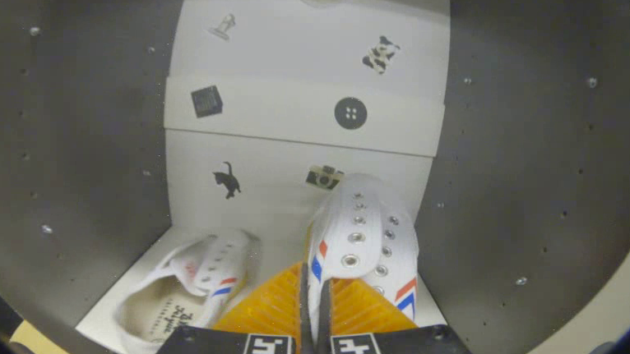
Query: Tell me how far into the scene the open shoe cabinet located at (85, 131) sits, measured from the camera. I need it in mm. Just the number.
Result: 160
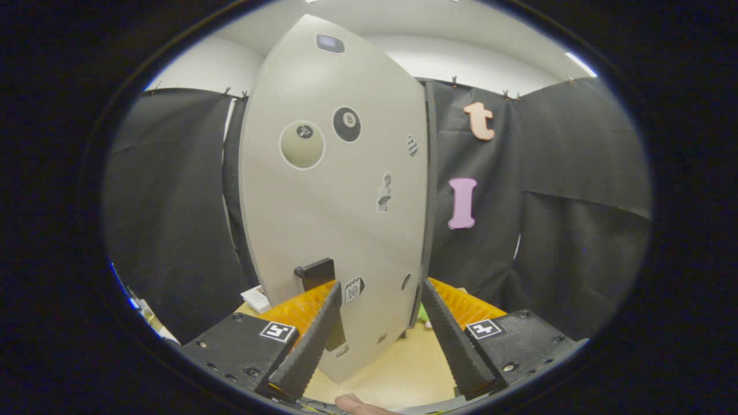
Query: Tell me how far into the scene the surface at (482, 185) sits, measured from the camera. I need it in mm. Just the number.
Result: 937
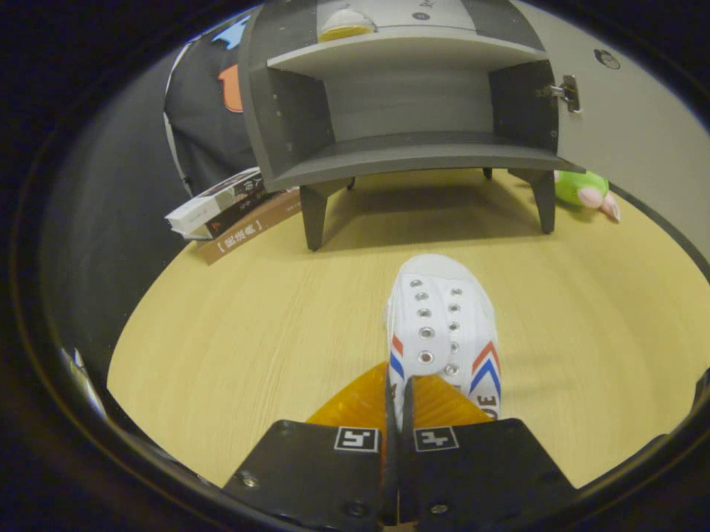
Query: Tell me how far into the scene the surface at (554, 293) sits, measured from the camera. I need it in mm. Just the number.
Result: 189
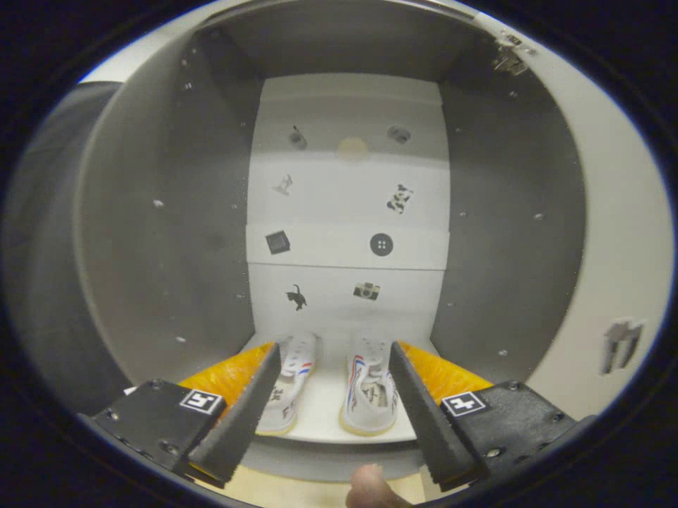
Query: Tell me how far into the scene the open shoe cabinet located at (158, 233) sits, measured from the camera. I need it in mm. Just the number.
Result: 171
